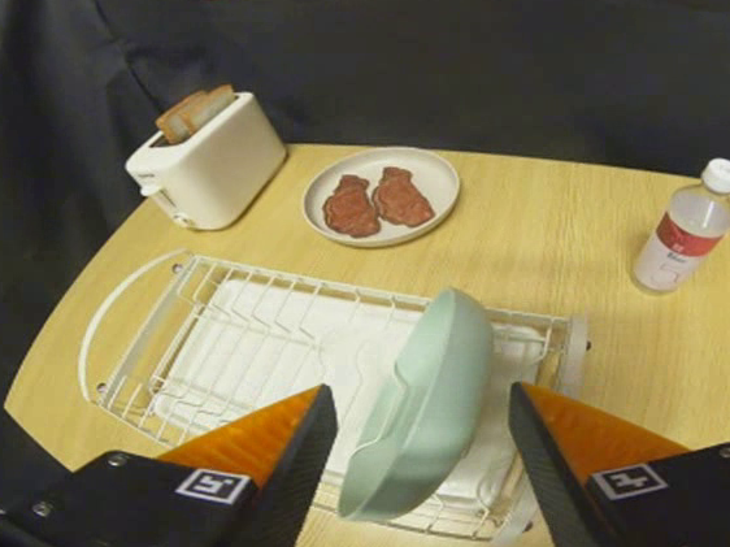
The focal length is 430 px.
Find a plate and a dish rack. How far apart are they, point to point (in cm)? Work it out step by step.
Plate: pixel (434, 173), depth ≈ 53.6 cm
Dish rack: pixel (256, 331), depth ≈ 42.9 cm
Gap across the image ≈ 28.9 cm
Depth gap = 53.6 - 42.9 = 10.7 cm
Total distance = √(gap across the image² + depth gap²) = √(28.9² + 10.7²) = 30.8 cm
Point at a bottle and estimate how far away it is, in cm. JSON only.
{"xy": [694, 221], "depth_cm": 28.7}
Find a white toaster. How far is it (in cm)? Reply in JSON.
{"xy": [204, 176], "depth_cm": 48.7}
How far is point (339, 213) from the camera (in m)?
0.519
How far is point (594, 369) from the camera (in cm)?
35.3
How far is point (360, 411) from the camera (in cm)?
35.6
